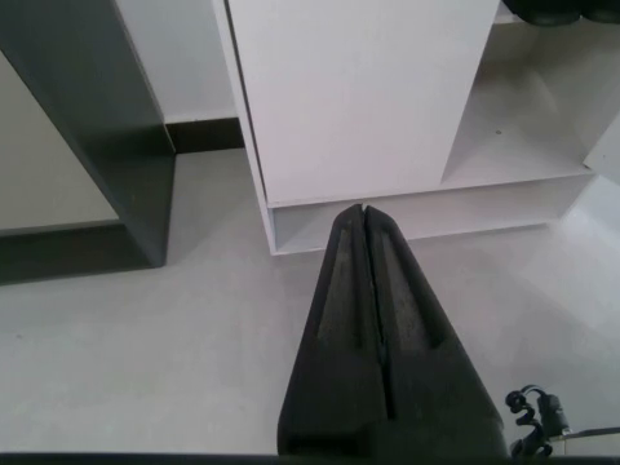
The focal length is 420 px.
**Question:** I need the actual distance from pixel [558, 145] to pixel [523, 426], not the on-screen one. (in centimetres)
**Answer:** 39.4

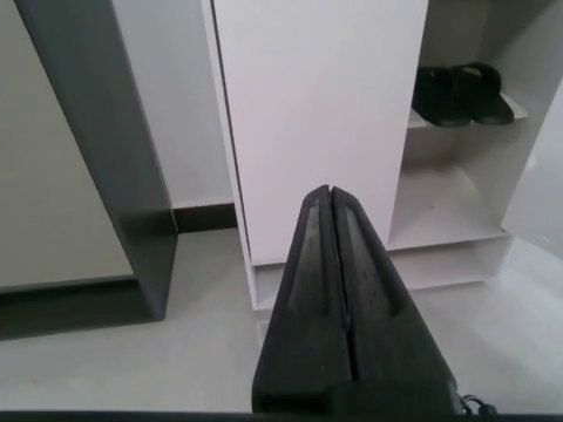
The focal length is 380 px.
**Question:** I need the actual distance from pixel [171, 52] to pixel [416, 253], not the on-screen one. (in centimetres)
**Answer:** 60.5

